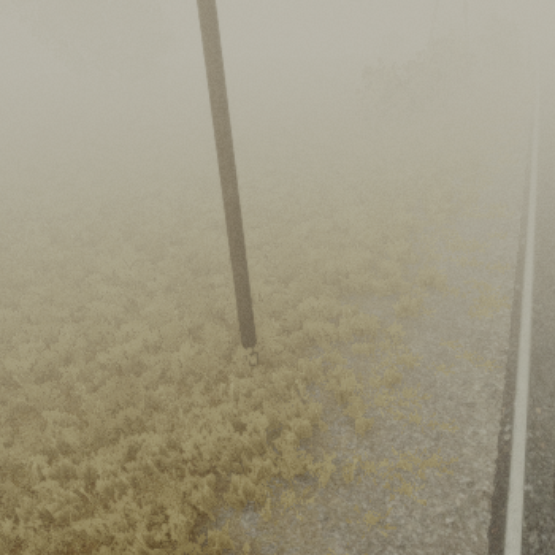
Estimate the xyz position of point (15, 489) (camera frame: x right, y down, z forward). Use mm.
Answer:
(-3569, 2886, 6568)

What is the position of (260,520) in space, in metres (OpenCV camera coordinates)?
(-0.22, 3.19, 6.26)

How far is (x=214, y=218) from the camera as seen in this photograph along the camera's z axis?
15870mm

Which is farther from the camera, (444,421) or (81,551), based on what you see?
(444,421)

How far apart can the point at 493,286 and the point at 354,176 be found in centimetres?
815

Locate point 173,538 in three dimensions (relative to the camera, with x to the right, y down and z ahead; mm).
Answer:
(-1248, 3132, 5719)

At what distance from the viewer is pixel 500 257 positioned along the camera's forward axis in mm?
12745

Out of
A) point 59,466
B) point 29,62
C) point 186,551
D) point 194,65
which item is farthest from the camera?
point 29,62

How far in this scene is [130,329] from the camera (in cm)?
1014

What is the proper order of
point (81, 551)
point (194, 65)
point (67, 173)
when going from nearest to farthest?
point (81, 551), point (67, 173), point (194, 65)

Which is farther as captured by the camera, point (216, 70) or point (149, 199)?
point (149, 199)

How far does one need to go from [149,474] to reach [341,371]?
3.59 m

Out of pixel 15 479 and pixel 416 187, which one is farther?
pixel 416 187

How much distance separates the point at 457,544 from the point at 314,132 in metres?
21.3

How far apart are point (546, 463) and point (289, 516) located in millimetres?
3564

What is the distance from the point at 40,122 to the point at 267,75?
2131cm

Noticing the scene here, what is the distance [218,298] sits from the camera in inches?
454

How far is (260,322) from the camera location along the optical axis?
10.4 metres

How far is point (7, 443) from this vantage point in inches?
314

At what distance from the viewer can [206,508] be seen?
6.47 m

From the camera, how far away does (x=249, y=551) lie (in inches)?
231

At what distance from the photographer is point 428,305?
10.9 m
